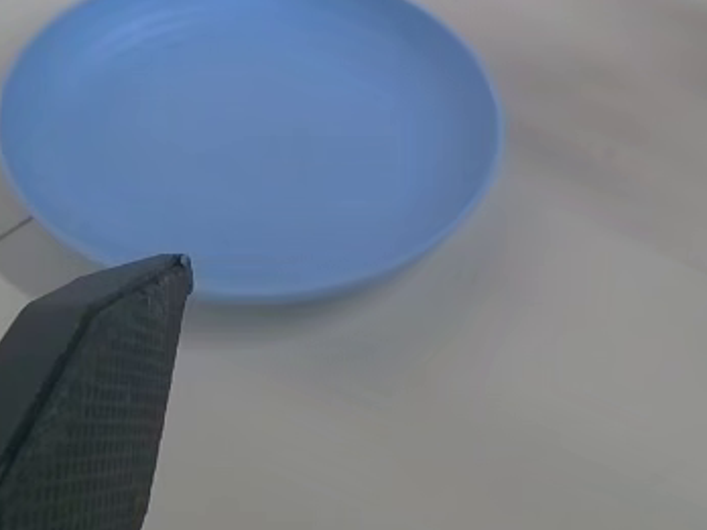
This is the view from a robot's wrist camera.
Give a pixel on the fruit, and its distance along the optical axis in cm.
I can't find the fruit in this picture.
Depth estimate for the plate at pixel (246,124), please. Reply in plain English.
From where the picture was taken, the plate at pixel (246,124) is about 32.0 centimetres away.
